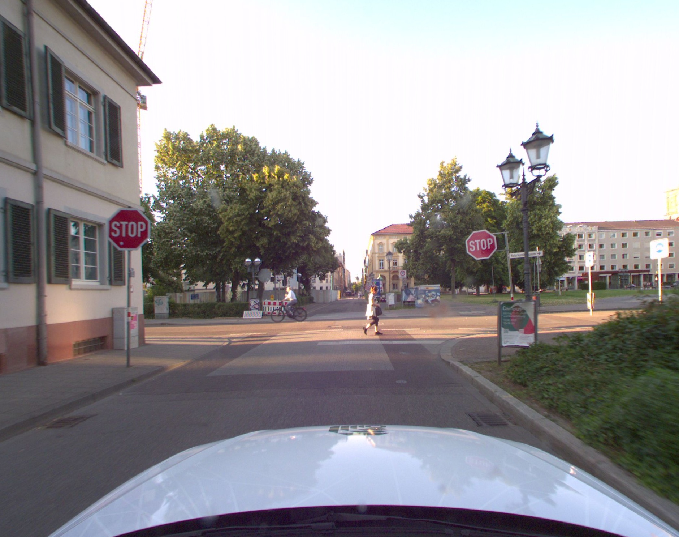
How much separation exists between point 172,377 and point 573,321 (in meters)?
14.9

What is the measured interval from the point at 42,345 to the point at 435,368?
823cm

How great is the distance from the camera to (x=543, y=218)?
25.3 metres

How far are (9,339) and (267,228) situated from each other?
22625 mm

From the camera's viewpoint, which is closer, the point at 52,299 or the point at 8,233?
the point at 8,233

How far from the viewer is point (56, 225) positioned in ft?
26.7

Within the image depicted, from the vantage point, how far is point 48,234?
7.96m

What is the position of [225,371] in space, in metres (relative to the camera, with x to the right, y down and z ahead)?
(-2.31, 2.09, 7.14)

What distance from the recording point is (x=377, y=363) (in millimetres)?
7266

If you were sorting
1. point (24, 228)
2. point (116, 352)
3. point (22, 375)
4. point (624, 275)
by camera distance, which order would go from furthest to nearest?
1. point (624, 275)
2. point (116, 352)
3. point (24, 228)
4. point (22, 375)

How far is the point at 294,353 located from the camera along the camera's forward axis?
352 inches

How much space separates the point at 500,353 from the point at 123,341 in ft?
32.1

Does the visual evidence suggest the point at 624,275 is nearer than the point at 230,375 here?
No

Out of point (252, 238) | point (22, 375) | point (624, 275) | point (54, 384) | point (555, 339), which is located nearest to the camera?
point (555, 339)

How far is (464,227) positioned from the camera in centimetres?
3718

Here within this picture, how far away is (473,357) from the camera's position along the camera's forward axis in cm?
729

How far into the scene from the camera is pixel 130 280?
421 inches

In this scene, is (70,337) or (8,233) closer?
(8,233)

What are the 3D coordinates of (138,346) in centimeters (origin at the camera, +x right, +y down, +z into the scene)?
(-584, 227, 1036)

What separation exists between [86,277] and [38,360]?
2607mm

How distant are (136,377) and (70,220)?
4.23 metres

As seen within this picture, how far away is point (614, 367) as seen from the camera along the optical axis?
4.19 m

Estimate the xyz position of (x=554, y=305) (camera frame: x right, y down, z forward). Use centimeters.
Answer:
(1510, 252, 2380)
